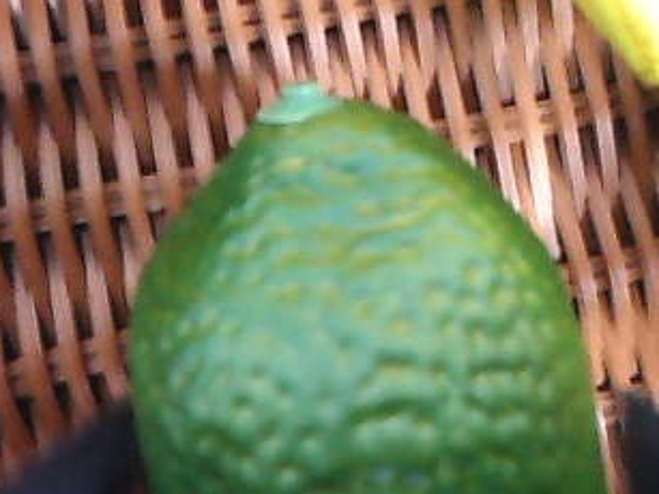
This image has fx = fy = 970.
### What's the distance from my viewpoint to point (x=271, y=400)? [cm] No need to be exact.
9 centimeters

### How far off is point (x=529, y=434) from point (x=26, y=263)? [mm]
83 millimeters

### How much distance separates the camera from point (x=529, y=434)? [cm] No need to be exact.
9 centimeters

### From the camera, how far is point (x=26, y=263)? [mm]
145 millimeters

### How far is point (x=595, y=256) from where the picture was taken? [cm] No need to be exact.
15 centimeters

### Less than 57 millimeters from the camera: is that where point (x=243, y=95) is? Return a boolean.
False

